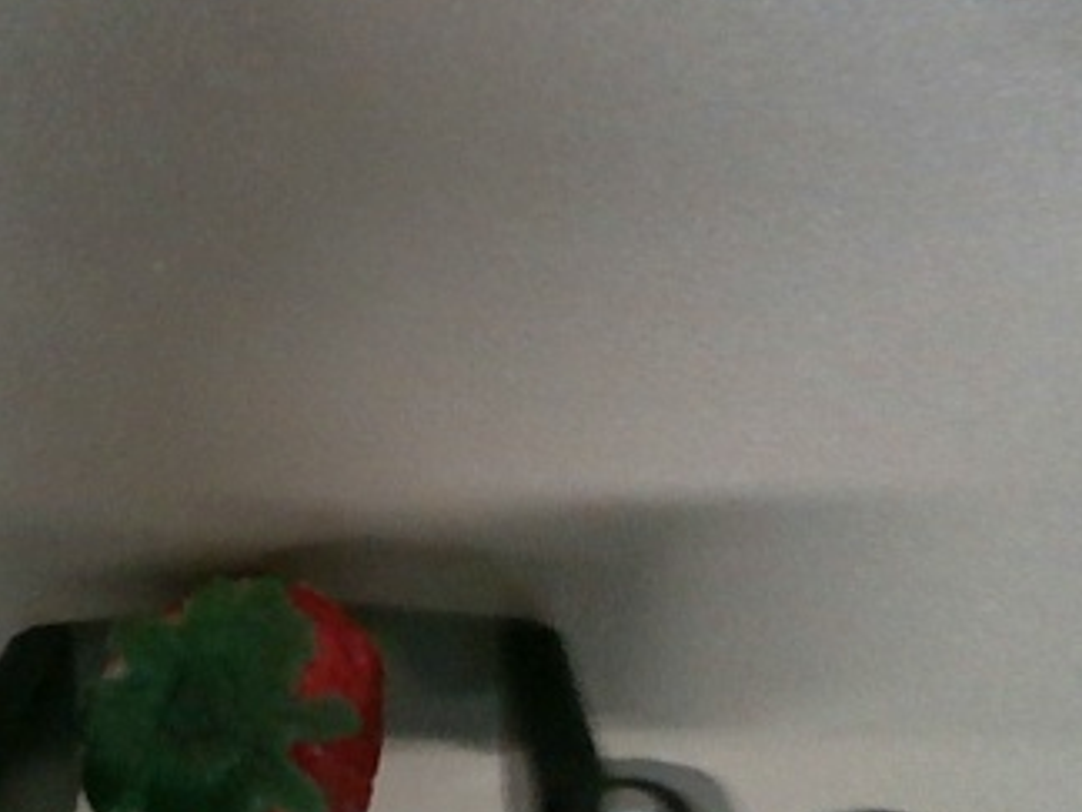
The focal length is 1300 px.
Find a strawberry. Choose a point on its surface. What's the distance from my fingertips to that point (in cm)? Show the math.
Where the fingertips would meet: at (290, 693), depth ~ 16.4 cm
Strawberry: at (228, 703), depth ~ 13.3 cm
Ahead = object depth - fingertip depth = 13.3 - 16.4 = -3.1 cm
Right of the fingertips ~ -0.4 cm
Down from the fingertips ~ -1.0 cm
Total distance = sqrt(ahead**2 + right**2 + down**2) = sqrt((-3.1)**2 + (-0.4)**2 + (-1.0)**2) = 3.3 cm
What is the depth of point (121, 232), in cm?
12.7
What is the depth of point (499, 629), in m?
0.150
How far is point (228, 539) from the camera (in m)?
0.144
